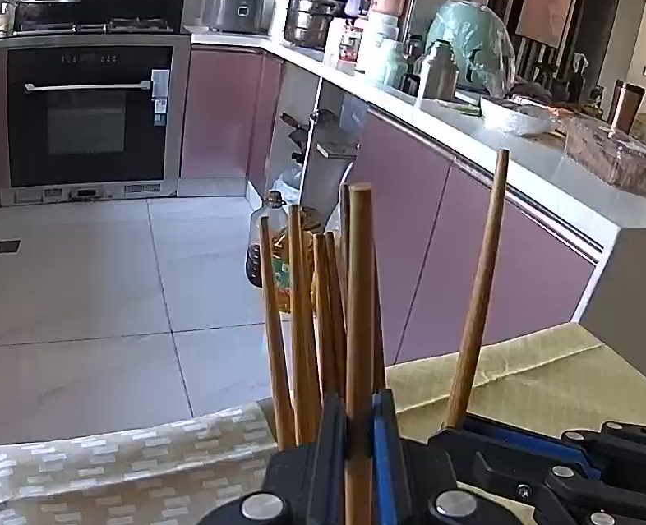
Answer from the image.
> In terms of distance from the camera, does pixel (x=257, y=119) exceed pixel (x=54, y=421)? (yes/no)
yes
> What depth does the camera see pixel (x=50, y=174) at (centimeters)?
202 centimetres, roughly.
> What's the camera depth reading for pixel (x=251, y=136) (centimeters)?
The depth is 233 centimetres.
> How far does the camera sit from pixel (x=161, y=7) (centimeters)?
217 centimetres.
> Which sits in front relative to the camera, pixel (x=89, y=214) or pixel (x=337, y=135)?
Pixel (x=337, y=135), by the look of it.
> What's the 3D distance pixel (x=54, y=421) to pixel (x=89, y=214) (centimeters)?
~118 centimetres
